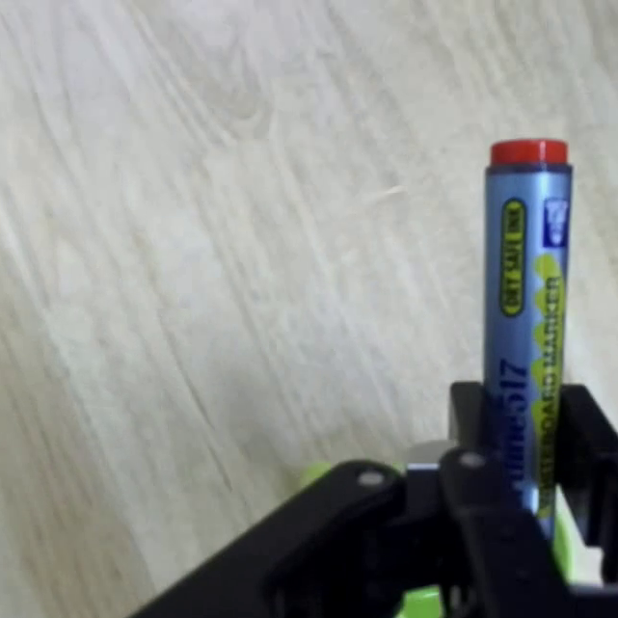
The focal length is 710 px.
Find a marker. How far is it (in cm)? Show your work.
Pixel: (526, 279)
Edge pixels: (484, 338), (564, 339)
Span in the image = sqrt((564 - 484)**2 + (339 - 338)**2) = 80 px
Actual span ~ 1.7 cm
Depth = focal length * actual span / span in the image = 710 * 1.7 / 80 = 15.1 cm
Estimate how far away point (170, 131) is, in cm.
36.9
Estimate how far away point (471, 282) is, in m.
0.41
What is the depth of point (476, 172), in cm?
41.2
